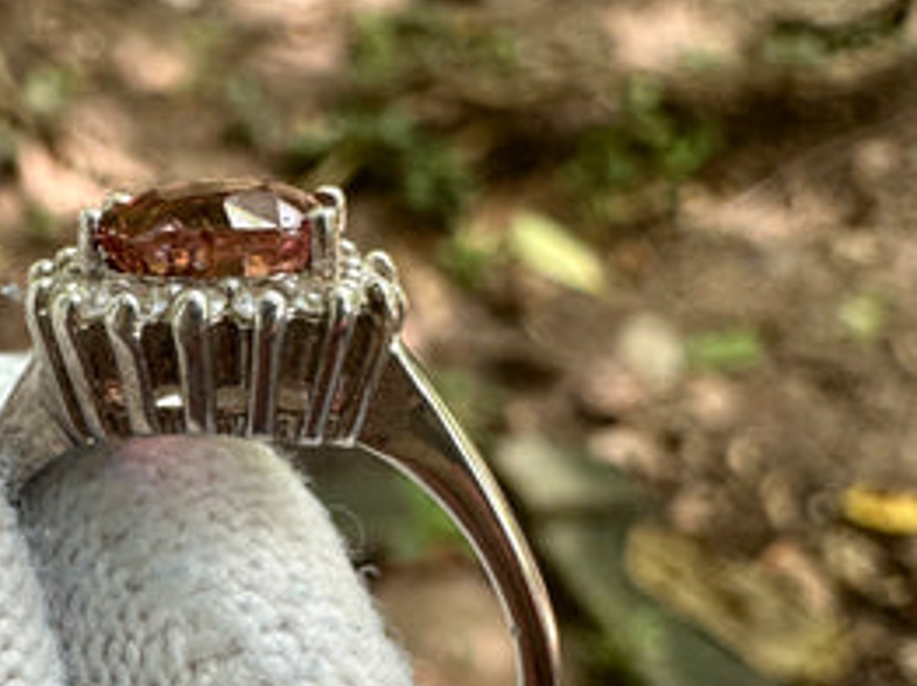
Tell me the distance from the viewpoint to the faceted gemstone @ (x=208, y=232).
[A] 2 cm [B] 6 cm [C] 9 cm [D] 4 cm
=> [C]
